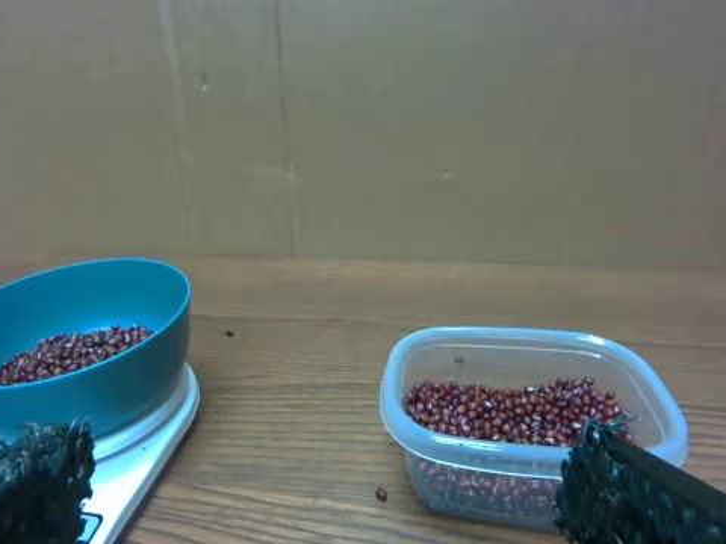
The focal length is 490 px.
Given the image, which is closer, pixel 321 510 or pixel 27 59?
pixel 321 510

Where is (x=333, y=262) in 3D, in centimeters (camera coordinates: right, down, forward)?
(-3.9, -1.3, 63.8)

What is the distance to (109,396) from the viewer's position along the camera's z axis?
27.8cm

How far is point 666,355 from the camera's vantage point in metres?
0.437

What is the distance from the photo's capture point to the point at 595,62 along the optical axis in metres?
0.522

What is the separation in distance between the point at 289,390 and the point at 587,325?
0.292 m

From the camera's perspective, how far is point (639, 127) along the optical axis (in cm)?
54.2

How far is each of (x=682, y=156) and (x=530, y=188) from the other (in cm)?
15.8

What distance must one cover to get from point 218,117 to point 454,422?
46.3cm

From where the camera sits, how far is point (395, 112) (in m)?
0.566

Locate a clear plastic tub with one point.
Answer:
(537, 340)

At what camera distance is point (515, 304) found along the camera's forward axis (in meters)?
0.527

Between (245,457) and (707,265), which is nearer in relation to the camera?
(245,457)

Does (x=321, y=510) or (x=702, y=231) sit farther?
(x=702, y=231)

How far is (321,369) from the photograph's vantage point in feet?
1.404

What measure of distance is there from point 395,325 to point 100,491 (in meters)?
0.293

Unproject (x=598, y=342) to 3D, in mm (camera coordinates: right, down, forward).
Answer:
(154, 46, 330)

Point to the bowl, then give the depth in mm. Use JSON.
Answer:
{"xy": [114, 377], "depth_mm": 274}

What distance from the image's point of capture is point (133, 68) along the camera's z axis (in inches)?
22.84
